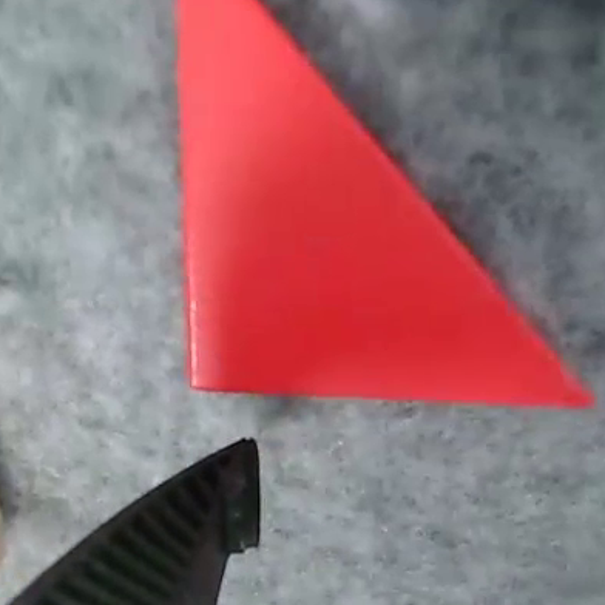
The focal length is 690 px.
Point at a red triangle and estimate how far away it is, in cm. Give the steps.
Location: (331, 287)
Opposite edges: (190, 354), (403, 176)
Size in the image = √((403 - 190)² + (354 - 176)²) = 278 px
True size ≈ 4.5 cm
Distance = focal length × true size / size in the image = 690 × 4.5 / 278 = 11.2 cm
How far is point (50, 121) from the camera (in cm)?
10.8
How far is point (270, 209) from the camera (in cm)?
10.7
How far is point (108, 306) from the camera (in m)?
0.12
